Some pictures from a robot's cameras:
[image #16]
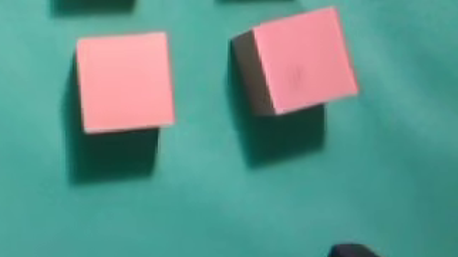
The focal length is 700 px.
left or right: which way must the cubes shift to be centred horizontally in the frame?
right
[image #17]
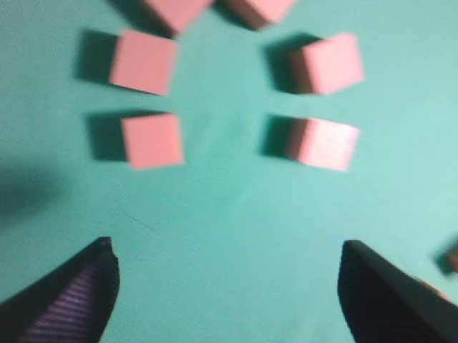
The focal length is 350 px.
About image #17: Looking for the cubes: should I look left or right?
left
